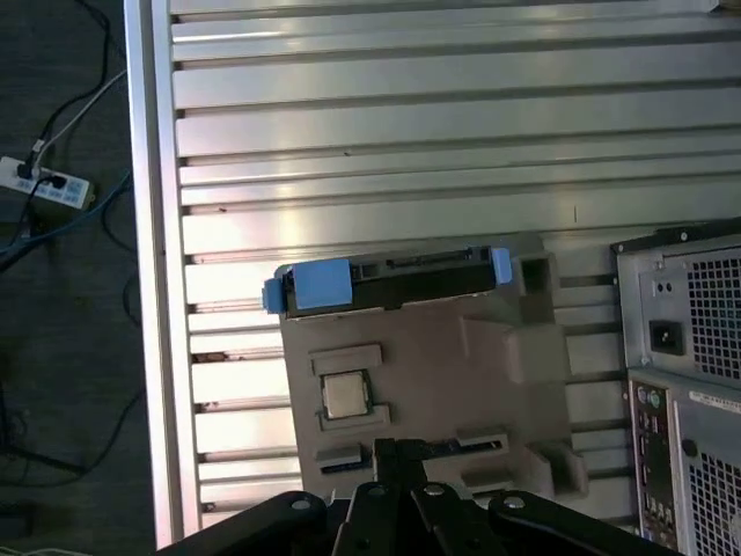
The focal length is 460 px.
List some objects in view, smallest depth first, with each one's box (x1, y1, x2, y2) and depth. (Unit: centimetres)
1. black blue RAM holder: [263, 247, 513, 319]; 21.6 cm
2. black cable: [10, 411, 28, 441]; 117.1 cm
3. white power strip: [0, 156, 90, 210]; 117.5 cm
4. black cable: [122, 272, 141, 328]; 119.2 cm
5. black cable: [23, 0, 113, 177]; 121.2 cm

